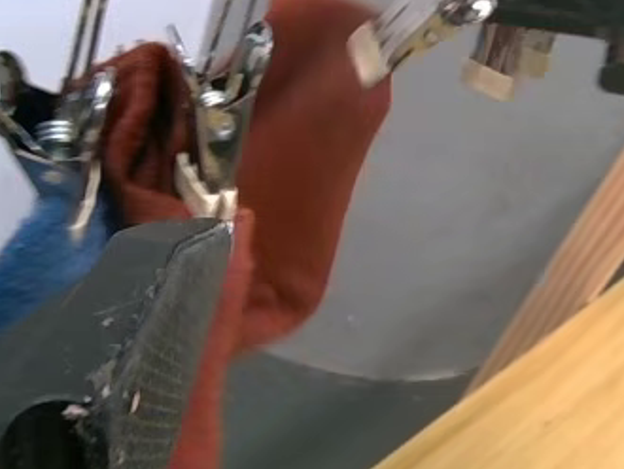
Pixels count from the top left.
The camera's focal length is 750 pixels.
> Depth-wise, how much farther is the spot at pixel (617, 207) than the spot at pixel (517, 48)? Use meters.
0.344 m
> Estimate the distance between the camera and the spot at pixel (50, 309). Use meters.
0.074 m
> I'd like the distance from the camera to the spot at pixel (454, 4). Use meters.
0.203 m
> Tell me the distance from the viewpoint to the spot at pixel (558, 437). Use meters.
0.432 m
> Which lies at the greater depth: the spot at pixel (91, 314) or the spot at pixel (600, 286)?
The spot at pixel (600, 286)
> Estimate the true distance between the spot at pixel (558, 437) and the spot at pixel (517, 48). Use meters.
0.287 m
